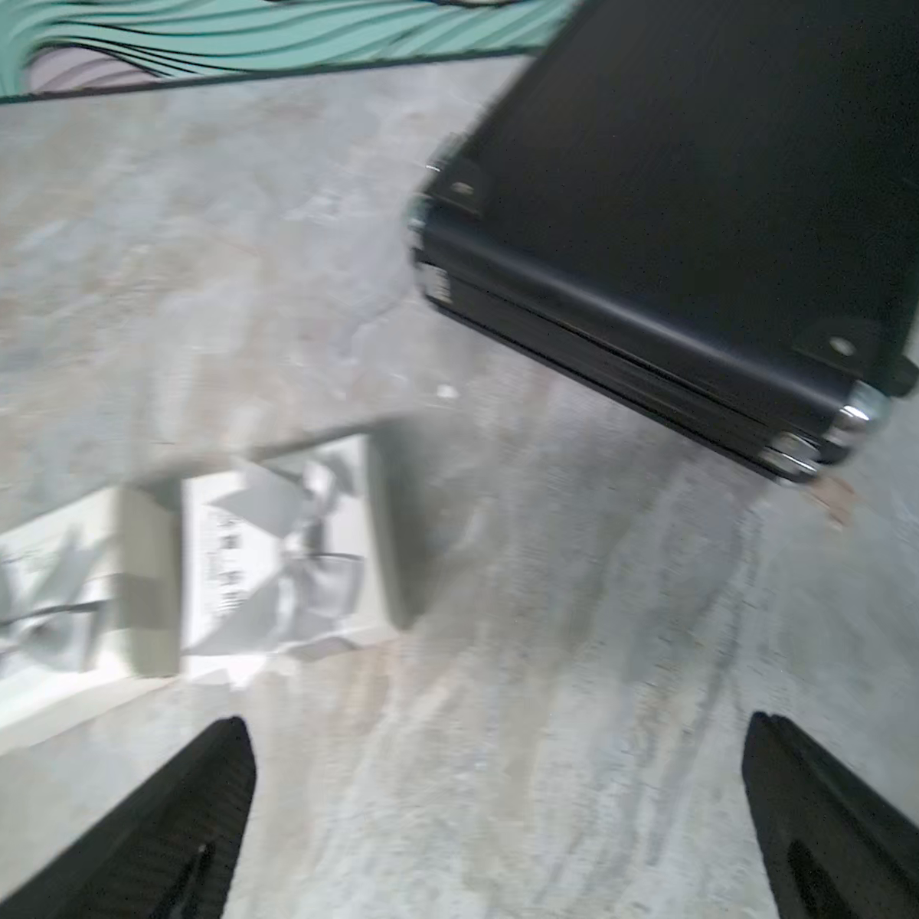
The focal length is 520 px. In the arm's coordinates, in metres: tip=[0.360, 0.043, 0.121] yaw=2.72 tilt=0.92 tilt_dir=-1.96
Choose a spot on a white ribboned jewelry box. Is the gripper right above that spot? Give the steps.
White ribboned jewelry box: at (57, 601)
Spot straight below the gripper: (502, 737)
Offset right in the picture ≈ -0.160 m
Offset up in the picture ≈ 0.039 m
Picture right, in the arm's axes = (cos(yaw), sin(yaw)) = (cos(2.72), sin(2.72)) = (-0.912, 0.409)
Picture up, in the arm's axes = (-sin(yaw), cos(yaw)) = (-0.409, -0.912)
Move = offset right × picture right + offset up × picture up = -0.160 × (-0.912, 0.409) + 0.039 × (-0.409, -0.912) = (0.130, -0.101) m
Target = tip + move = (0.360, 0.043) + (0.130, -0.101) = (0.490, -0.058) m
Length of the move = √(0.130² + (-0.101)²) = 0.165 m
Lined up (within 0.02 m)? 0.165 ≥ 0.02, so no
